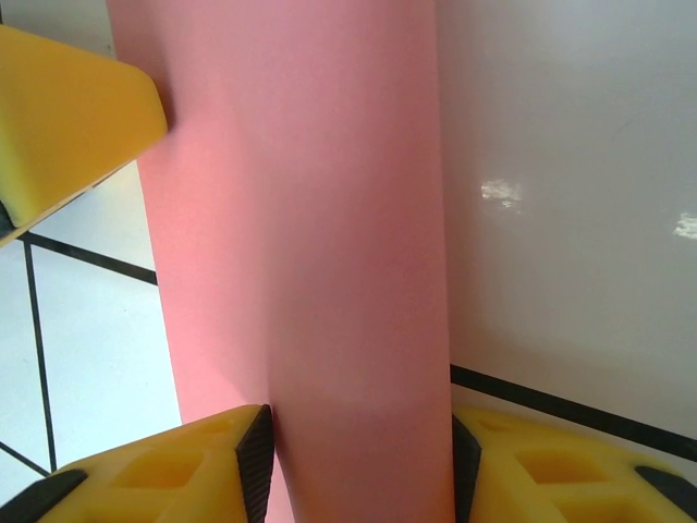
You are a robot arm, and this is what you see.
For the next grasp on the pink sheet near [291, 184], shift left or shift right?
left
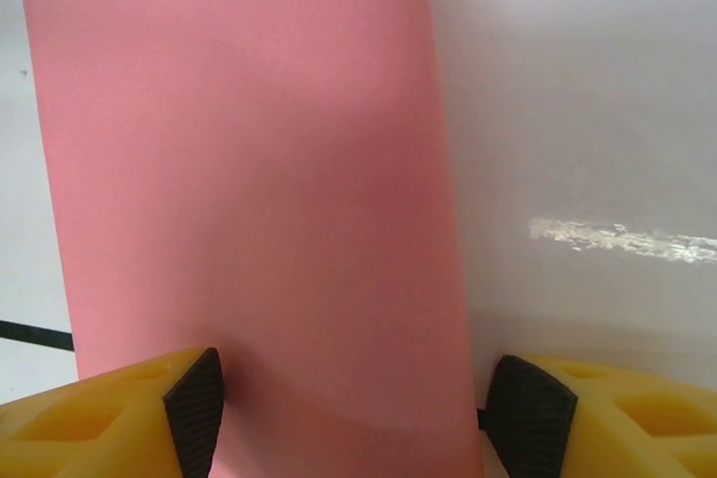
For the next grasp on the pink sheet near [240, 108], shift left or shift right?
left
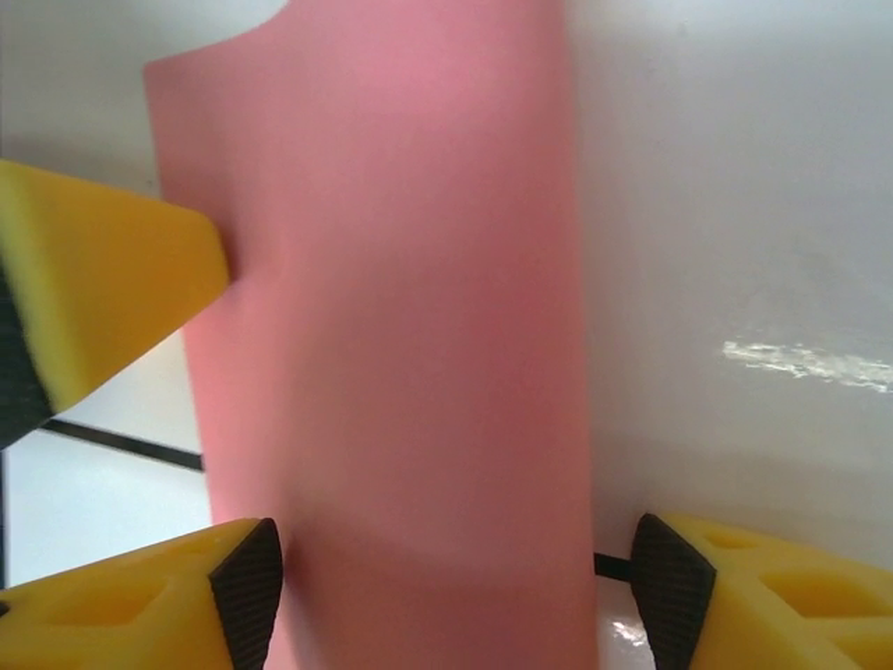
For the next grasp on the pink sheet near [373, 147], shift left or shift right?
left
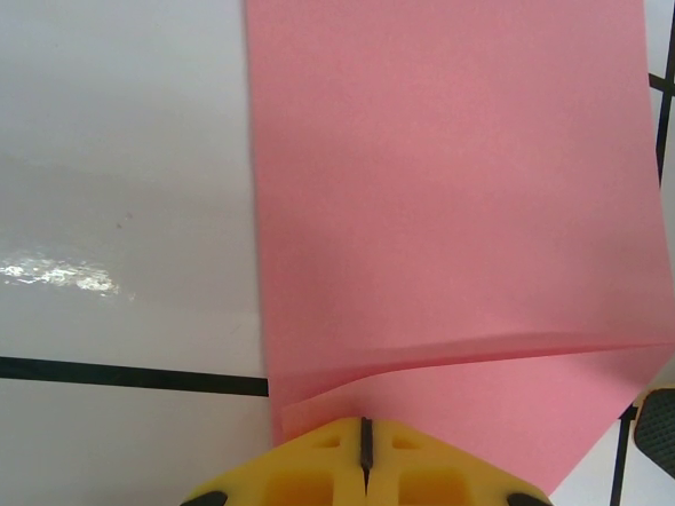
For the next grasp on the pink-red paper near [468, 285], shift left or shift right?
right
